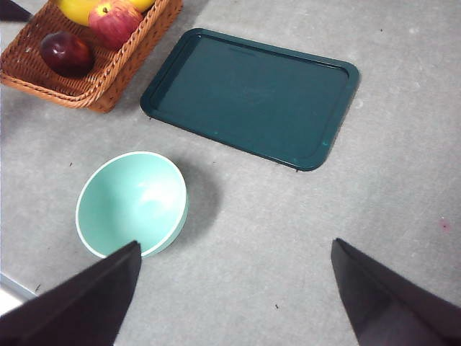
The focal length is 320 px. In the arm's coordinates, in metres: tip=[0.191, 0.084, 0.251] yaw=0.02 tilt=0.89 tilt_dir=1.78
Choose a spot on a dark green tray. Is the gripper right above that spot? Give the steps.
Dark green tray: at (252, 94)
Going straight down, the gripper lands at: (285, 311)
Gap right in the image ~ -0.026 m
Gap up in the image ~ 0.267 m
Image right, in the arm's axes = (cos(yaw), sin(yaw)) = (cos(0.02), sin(0.02)) = (1.000, 0.020)
Image up, in the arm's axes = (-sin(yaw), cos(yaw)) = (-0.020, 1.000)
Move = gap right * image right + gap up * image up = -0.026 * (1.000, 0.020) + 0.267 * (-0.020, 1.000) = (-0.031, 0.266) m
New position = tip + move = (0.191, 0.084) + (-0.031, 0.266) = (0.160, 0.350) m
Distance to move = sqrt((-0.031)**2 + 0.266**2) = 0.268 m
Lined up (within 0.02 m)? 0.268 >= 0.02, so no
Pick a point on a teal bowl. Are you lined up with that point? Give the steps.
Teal bowl: at (133, 202)
Going straight down, the gripper lands at: (285, 311)
Gap right in the image ~ -0.177 m
Gap up in the image ~ 0.123 m
Image right, in the arm's axes = (cos(yaw), sin(yaw)) = (cos(0.02), sin(0.02)) = (1.000, 0.020)
Image up, in the arm's axes = (-sin(yaw), cos(yaw)) = (-0.020, 1.000)
Move = gap right * image right + gap up * image up = -0.177 * (1.000, 0.020) + 0.123 * (-0.020, 1.000) = (-0.179, 0.119) m
New position = tip + move = (0.191, 0.084) + (-0.179, 0.119) = (0.012, 0.203) m
Distance to move = sqrt((-0.179)**2 + 0.119**2) = 0.215 m
Lined up (within 0.02 m)? 0.215 >= 0.02, so no
